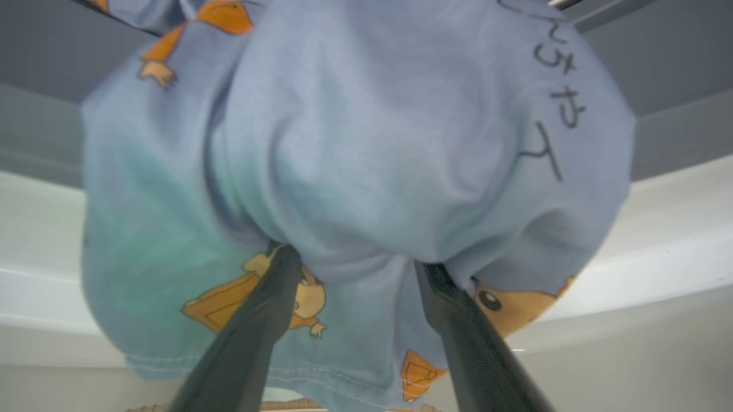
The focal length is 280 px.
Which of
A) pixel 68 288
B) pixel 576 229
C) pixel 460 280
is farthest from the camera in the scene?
pixel 68 288

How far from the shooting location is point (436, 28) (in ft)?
0.206

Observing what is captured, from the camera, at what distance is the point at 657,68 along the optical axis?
7.0 cm

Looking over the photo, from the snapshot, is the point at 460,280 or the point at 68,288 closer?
the point at 460,280

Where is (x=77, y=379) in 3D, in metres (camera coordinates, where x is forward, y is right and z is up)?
(0.266, -0.295, -0.190)

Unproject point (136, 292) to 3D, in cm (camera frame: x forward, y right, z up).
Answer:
(7.6, -6.3, -2.7)

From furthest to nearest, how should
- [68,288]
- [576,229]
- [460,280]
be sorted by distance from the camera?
1. [68,288]
2. [460,280]
3. [576,229]

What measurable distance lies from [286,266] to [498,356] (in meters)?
0.060

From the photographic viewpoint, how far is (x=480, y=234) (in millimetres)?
62

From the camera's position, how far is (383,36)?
61 mm

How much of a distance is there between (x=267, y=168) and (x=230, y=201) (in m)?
0.015

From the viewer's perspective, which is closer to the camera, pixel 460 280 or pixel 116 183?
pixel 116 183

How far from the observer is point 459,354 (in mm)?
66

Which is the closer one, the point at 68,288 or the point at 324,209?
the point at 324,209

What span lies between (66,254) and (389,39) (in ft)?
0.410

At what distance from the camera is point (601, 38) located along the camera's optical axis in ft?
0.289

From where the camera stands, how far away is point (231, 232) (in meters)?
0.070

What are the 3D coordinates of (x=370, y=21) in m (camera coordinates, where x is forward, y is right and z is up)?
(0.062, 0.002, 0.039)

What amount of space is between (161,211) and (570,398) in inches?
19.77

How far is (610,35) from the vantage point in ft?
0.284

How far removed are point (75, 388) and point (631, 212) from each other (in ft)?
1.541

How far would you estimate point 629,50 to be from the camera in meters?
0.079

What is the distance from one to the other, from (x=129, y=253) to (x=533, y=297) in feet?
0.342
